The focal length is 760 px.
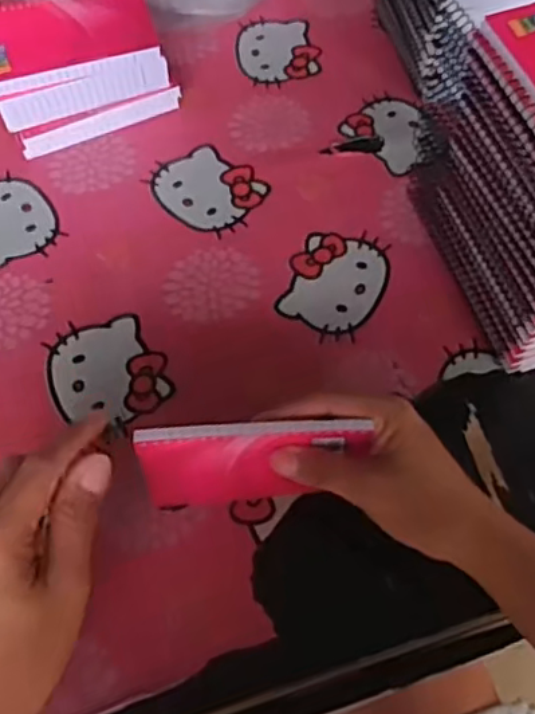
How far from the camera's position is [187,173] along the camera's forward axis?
602 mm

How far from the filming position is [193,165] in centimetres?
60.6

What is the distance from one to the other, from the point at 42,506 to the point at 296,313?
0.759 ft

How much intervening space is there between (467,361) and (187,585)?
0.758ft

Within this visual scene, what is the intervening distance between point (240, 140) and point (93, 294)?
0.178m

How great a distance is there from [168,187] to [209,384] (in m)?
0.174

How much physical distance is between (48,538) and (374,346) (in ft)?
0.827

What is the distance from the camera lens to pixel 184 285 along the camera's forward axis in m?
0.561

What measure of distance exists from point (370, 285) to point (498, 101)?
0.620ft

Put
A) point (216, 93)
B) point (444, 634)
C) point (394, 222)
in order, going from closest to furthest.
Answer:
point (444, 634) < point (394, 222) < point (216, 93)

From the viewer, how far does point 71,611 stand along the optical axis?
375 mm

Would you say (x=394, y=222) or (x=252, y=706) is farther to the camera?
(x=394, y=222)

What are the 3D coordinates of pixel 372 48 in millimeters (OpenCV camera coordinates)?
(96, -283, 661)

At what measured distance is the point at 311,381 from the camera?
0.516m

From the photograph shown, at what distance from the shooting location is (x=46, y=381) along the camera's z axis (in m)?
0.531

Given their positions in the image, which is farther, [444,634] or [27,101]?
[27,101]

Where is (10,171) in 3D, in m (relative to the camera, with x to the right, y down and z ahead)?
(-0.206, -0.152, 0.613)

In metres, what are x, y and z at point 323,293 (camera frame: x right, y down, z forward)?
(0.042, -0.049, 0.552)

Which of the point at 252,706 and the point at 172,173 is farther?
the point at 172,173

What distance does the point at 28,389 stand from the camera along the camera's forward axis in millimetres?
528

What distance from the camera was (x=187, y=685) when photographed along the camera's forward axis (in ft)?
1.496

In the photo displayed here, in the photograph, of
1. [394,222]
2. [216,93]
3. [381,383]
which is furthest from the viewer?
[216,93]

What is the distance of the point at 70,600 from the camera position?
1.228 ft
